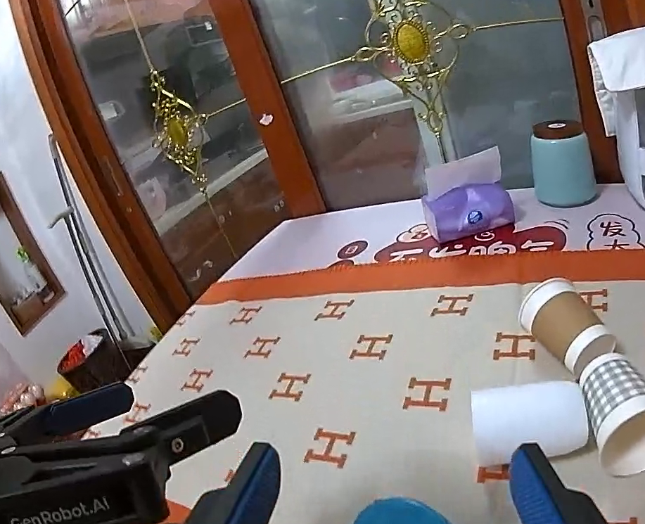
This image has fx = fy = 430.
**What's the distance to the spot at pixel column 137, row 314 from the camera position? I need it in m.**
Roughly 1.593 m

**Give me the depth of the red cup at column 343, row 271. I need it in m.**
Not in this picture

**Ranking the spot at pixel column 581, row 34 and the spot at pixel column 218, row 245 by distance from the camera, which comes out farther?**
The spot at pixel column 218, row 245

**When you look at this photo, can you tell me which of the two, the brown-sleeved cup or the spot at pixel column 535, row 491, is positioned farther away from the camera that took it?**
The brown-sleeved cup

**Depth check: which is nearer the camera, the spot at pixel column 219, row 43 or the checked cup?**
The checked cup

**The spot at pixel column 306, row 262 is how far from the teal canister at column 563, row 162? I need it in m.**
Roughly 0.481 m

